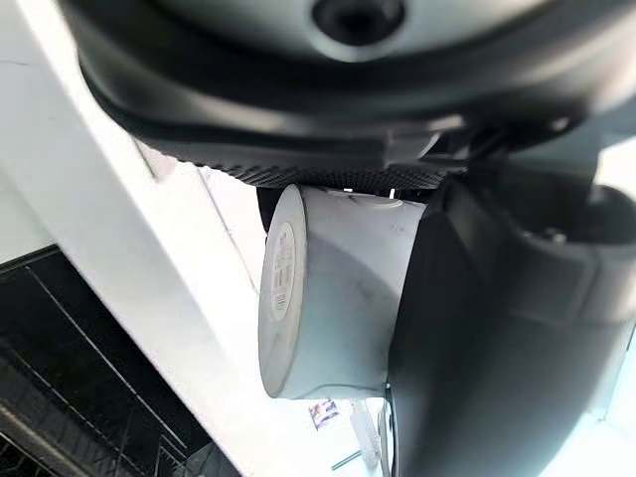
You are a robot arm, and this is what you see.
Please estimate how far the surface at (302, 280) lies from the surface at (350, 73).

It comes to 1.7 inches.

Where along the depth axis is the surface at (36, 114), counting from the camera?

4.3 inches from the camera.

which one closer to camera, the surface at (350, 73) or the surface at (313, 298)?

The surface at (350, 73) is closest.

